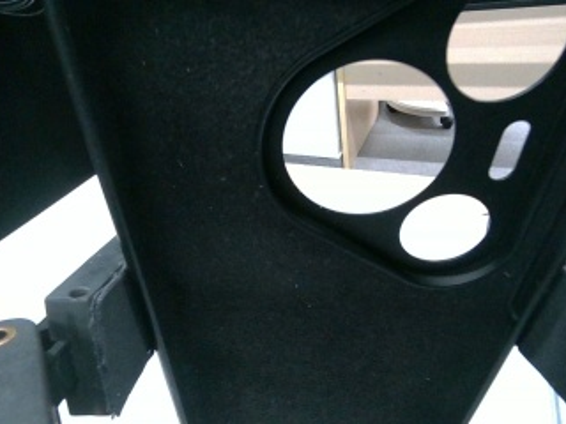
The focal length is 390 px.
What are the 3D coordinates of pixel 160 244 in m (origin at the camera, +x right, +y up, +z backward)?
(-0.021, -0.006, -0.068)

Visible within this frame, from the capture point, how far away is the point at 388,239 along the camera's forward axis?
67mm

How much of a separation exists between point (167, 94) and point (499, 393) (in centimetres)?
28.2

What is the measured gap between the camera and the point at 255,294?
2.84 inches

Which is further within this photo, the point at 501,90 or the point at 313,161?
the point at 313,161

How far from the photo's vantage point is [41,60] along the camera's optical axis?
1.29 meters

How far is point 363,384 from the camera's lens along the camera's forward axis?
0.271ft

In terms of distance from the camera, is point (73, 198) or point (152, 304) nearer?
point (152, 304)

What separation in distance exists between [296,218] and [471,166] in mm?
29

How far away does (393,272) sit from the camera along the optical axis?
6.9 cm

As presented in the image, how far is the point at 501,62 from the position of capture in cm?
119.6

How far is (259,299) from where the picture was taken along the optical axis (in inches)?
2.86

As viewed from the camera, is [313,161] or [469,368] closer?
[469,368]

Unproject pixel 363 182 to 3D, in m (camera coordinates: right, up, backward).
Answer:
(0.104, 0.038, -0.493)

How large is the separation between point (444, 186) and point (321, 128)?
5.170 ft

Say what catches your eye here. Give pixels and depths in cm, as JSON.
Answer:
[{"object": "case", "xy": [275, 265], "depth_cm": 6.9}]

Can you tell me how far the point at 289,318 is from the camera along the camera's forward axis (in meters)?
0.07

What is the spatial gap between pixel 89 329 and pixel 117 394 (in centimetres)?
1.7
